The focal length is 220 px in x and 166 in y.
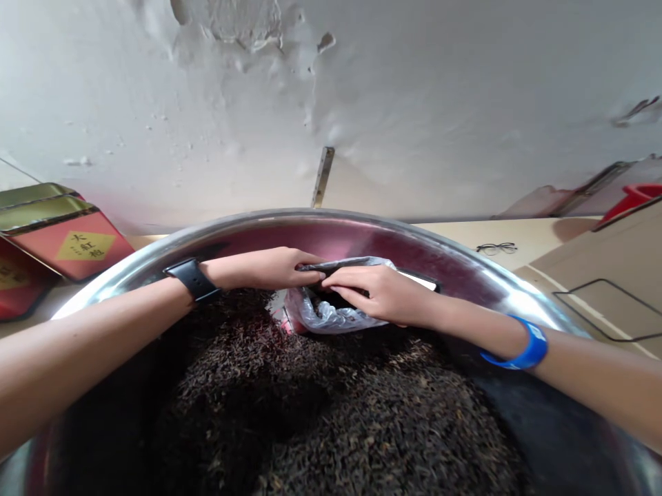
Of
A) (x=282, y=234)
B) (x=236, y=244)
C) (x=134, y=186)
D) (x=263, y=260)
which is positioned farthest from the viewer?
(x=134, y=186)

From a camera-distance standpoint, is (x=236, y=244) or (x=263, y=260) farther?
(x=236, y=244)

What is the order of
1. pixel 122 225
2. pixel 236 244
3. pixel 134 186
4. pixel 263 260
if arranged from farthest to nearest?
pixel 122 225, pixel 134 186, pixel 236 244, pixel 263 260

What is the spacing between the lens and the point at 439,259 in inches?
16.71

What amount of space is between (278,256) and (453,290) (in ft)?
1.110

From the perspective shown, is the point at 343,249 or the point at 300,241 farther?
the point at 343,249

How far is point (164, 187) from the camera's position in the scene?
48.3 centimetres

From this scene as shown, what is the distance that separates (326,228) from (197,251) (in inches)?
9.67

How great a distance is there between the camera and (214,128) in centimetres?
41.7

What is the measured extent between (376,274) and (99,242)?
1.735ft

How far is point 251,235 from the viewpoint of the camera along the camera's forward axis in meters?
0.388

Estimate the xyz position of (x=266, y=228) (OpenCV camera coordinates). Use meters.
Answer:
(-0.122, -0.049, 0.395)

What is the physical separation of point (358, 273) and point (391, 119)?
0.525 meters

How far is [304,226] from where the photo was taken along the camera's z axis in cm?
42.6

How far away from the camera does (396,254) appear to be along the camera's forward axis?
1.562ft

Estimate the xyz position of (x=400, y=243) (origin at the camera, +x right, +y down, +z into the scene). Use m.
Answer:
(0.139, -0.011, 0.461)

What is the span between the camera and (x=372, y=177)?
630 mm

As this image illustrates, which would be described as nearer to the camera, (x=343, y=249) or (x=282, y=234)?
(x=282, y=234)

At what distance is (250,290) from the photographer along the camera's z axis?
431 millimetres

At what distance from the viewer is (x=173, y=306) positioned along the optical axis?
17.0 centimetres

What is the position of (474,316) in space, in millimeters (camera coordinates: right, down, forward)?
(134, 86, 223)

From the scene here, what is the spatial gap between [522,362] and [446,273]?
0.230m

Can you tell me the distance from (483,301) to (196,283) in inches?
16.64
